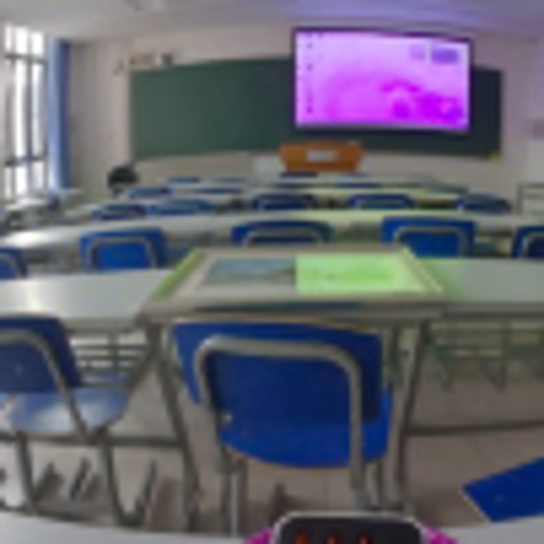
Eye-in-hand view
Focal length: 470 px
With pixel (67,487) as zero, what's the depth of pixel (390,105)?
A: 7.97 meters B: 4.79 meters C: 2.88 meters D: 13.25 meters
B
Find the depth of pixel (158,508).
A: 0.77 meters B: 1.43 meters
B
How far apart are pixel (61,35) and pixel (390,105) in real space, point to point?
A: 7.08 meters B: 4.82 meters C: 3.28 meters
B
